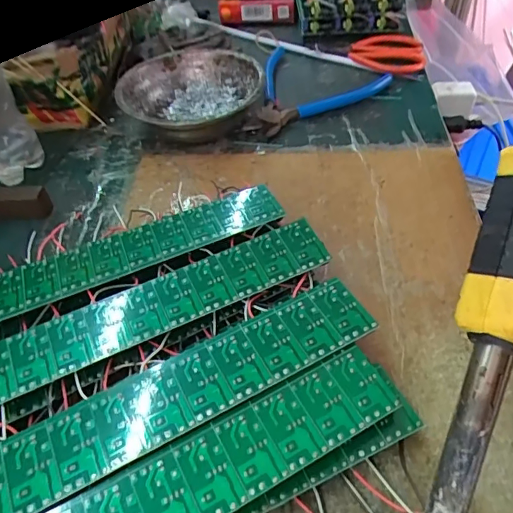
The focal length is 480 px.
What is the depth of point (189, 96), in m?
0.41
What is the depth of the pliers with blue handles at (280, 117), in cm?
45.8
